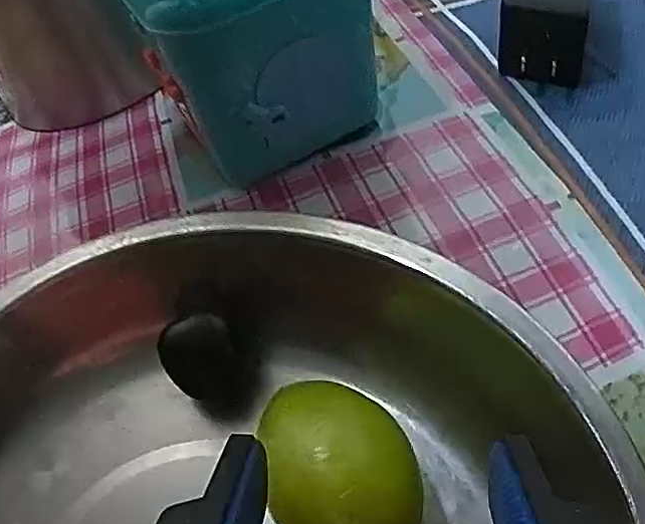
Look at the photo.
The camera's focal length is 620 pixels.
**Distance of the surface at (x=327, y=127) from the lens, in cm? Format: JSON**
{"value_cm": 23.3}

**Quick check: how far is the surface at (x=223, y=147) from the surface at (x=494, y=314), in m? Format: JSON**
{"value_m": 0.120}

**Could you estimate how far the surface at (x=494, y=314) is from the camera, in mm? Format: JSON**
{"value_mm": 150}

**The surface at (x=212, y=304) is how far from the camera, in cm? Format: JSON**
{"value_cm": 18.4}

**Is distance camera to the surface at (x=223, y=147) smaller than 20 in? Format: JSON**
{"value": true}

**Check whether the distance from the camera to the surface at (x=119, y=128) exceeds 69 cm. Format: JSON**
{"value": false}

